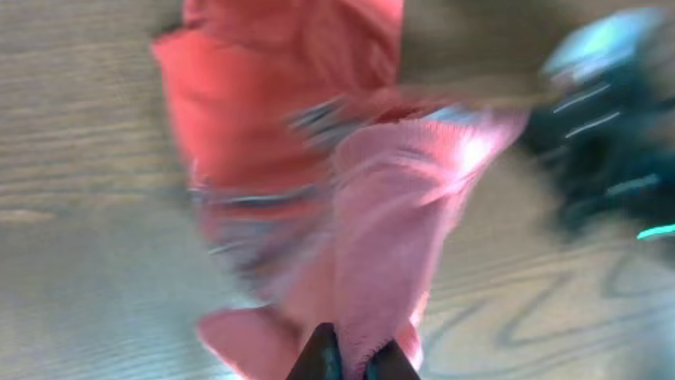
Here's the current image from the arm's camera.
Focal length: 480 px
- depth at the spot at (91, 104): 41.8 cm
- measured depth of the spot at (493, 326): 49.4 cm
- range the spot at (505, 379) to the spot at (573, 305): 11.1 cm
